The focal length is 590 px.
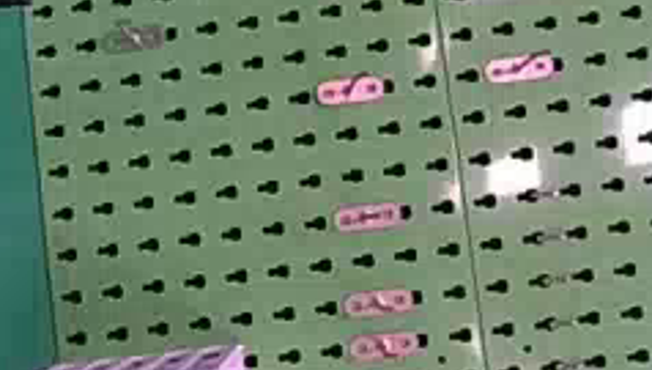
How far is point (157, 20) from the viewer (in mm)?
721

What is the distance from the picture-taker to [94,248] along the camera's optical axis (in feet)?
2.287

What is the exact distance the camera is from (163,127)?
2.328ft

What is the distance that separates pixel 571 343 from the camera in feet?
2.254

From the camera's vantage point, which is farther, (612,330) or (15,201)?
(612,330)

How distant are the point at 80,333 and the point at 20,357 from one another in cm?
9.0

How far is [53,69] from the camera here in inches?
28.19

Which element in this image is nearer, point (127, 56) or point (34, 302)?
point (34, 302)

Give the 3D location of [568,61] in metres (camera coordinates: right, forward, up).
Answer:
(0.286, 0.714, 0.145)

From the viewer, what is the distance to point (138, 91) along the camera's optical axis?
2.339 feet

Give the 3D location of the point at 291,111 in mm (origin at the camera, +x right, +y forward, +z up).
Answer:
(-42, 711, 88)

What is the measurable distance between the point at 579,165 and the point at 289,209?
1.131 feet

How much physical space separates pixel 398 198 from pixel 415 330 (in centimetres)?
15.5

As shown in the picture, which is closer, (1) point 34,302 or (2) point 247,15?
(1) point 34,302

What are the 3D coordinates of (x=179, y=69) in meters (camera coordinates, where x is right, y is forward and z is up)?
(-0.179, 0.720, 0.140)

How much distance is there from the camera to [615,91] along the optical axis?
711mm

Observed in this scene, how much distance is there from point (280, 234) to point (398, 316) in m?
0.168

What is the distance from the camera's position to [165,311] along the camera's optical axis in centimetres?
69.1

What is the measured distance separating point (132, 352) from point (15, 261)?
0.168m

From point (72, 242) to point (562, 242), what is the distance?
0.581 meters

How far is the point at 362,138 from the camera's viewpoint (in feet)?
2.322
